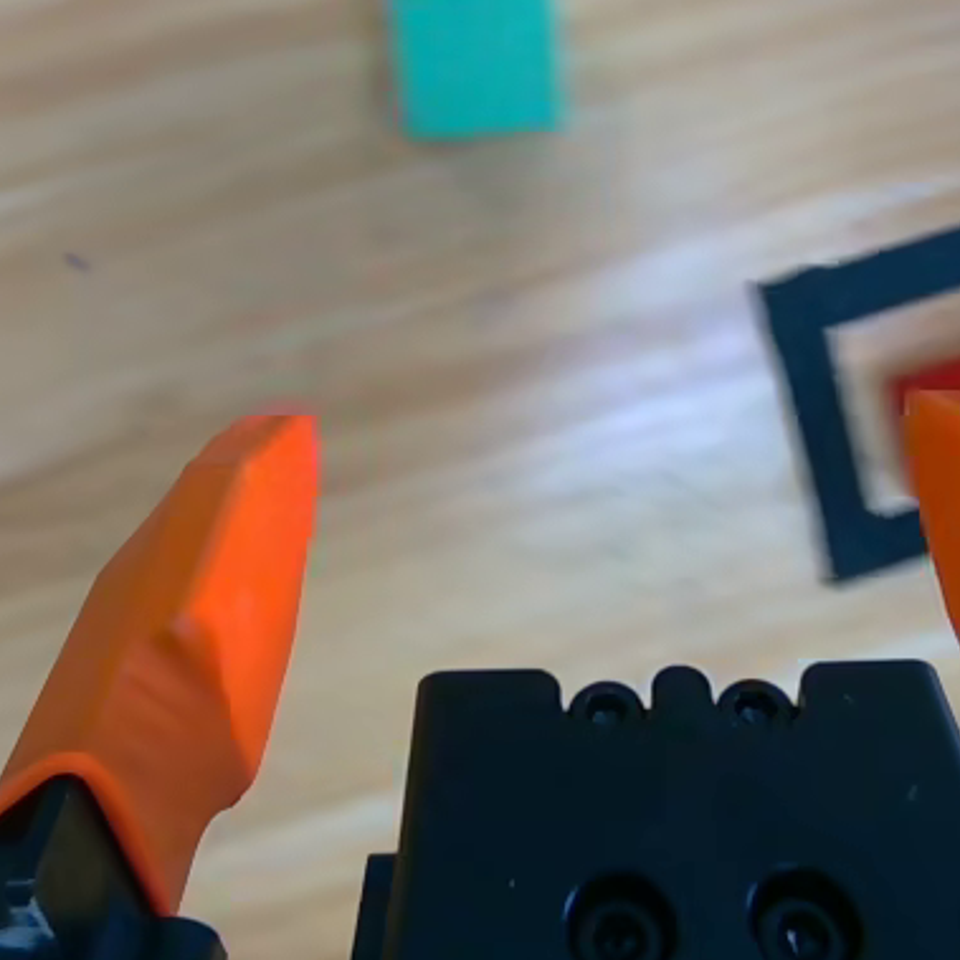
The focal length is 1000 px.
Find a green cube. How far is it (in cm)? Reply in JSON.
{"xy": [472, 26], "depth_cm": 24.4}
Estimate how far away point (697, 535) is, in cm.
31.7
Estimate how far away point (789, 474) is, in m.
0.315
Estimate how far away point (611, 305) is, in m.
0.301
